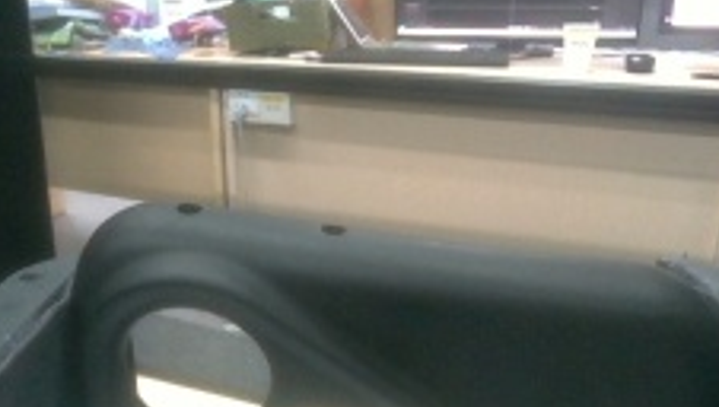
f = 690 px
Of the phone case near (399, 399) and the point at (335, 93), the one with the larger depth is the point at (335, 93).
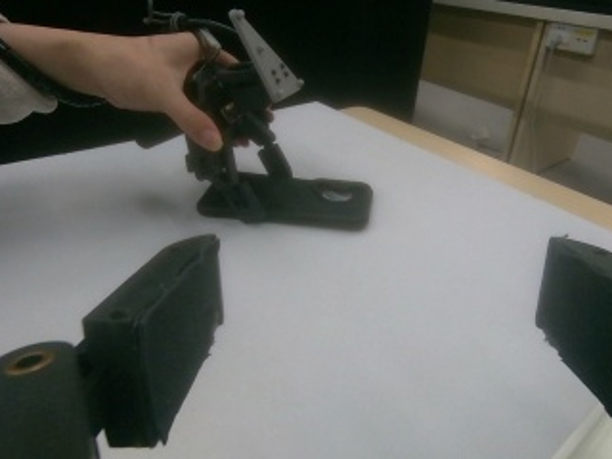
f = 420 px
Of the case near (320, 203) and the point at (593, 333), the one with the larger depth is the case near (320, 203).
